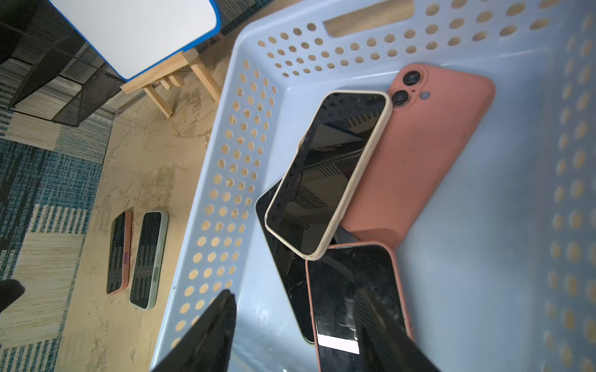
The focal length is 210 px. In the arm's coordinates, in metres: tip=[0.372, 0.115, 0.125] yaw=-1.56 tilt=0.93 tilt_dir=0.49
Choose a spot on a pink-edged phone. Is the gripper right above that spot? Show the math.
Pink-edged phone: pixel (441, 99)
Spot straight below the gripper: (356, 285)
Offset right in the picture ~ 0.082 m
Offset up in the picture ~ 0.134 m
Picture right, in the arm's axes = (cos(yaw), sin(yaw)) = (cos(-1.56), sin(-1.56)) = (0.011, -1.000)
Picture up, in the arm's axes = (-sin(yaw), cos(yaw)) = (1.000, 0.011)
Move = offset right * picture right + offset up * picture up = 0.082 * (0.011, -1.000) + 0.134 * (1.000, 0.011) = (0.135, -0.081) m
Goal = tip + move = (0.372, 0.115) + (0.135, -0.081) = (0.507, 0.034) m
Length of the move = sqrt(0.135**2 + (-0.081)**2) = 0.157 m
Lined up (within 0.02 m)? 0.157 >= 0.02, so no
